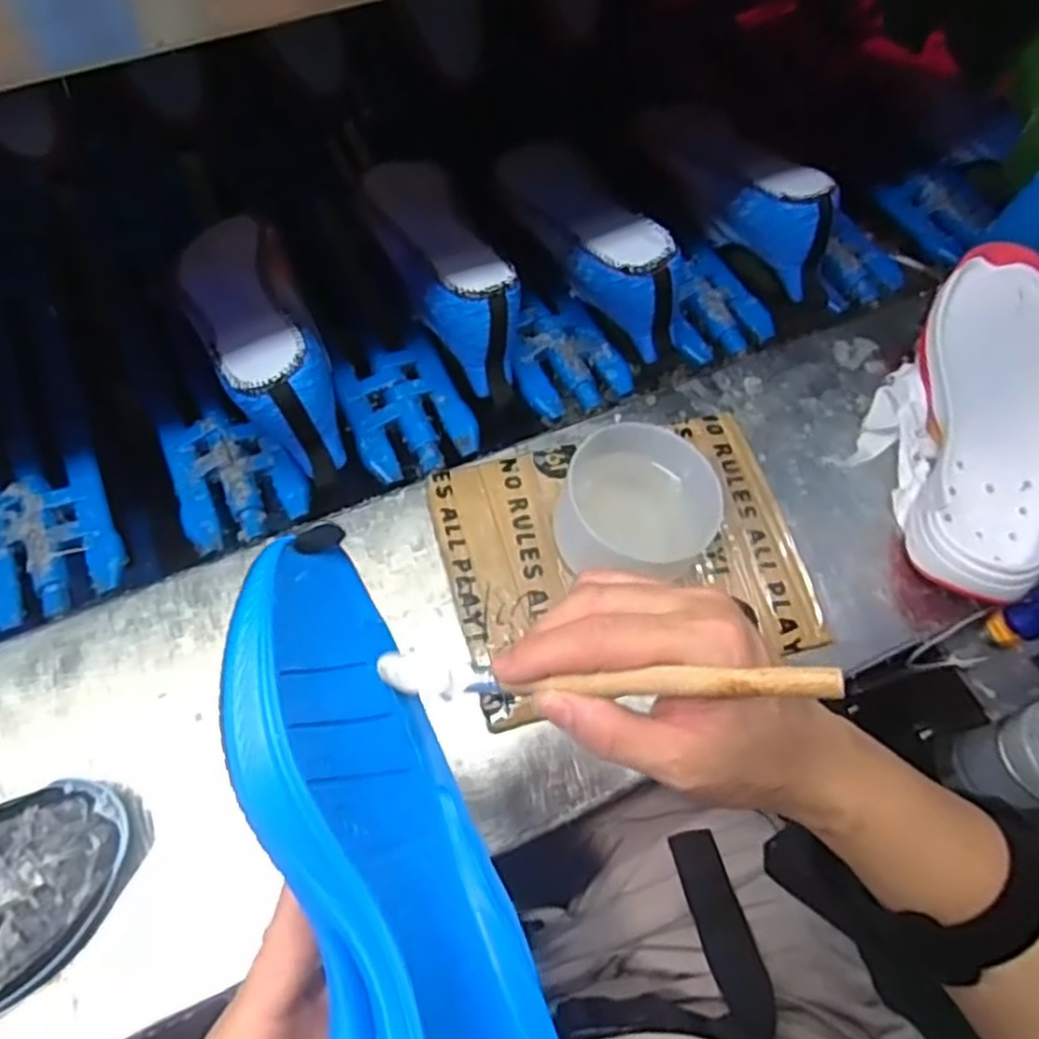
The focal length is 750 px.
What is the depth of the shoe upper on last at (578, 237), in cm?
63.9
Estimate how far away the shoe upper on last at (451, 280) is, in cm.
60.4
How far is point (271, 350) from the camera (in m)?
0.53
